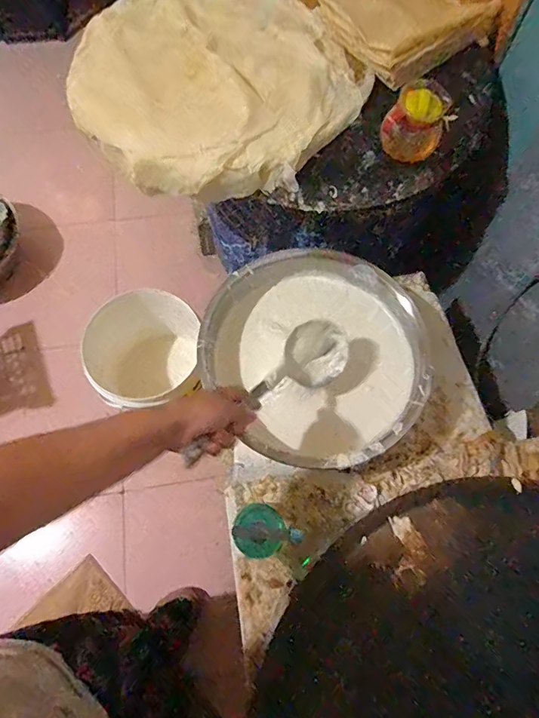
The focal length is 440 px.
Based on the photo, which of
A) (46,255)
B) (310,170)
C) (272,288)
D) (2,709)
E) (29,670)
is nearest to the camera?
(2,709)

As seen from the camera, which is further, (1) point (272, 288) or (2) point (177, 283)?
(2) point (177, 283)

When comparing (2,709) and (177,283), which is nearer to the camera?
(2,709)

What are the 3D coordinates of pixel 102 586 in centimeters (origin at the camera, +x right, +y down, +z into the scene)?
(-45.6, 62.0, 118.9)

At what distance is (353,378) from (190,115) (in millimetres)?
536

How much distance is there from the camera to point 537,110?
804 mm

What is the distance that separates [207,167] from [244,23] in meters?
0.326

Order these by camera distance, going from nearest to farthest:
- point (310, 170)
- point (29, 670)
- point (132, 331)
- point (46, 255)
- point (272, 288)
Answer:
point (29, 670), point (310, 170), point (272, 288), point (132, 331), point (46, 255)

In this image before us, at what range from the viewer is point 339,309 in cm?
80.4

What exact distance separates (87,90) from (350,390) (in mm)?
733

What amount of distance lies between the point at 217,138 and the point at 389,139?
0.286m

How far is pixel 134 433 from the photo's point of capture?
1.484ft

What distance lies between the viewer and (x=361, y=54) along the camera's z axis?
751 mm

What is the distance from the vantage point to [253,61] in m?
0.785

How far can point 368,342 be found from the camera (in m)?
0.787

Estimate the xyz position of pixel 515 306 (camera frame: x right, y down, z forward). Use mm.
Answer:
(515, -110, 915)

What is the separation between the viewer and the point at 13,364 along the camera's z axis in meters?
1.464

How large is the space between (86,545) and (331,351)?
37.14 inches

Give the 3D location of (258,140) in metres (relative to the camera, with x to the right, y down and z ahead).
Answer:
(-0.018, -0.367, 0.734)

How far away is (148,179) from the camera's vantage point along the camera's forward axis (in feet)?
2.526

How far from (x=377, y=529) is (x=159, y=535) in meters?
0.971

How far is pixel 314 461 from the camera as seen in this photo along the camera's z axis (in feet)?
2.200

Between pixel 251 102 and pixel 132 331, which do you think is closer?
pixel 251 102
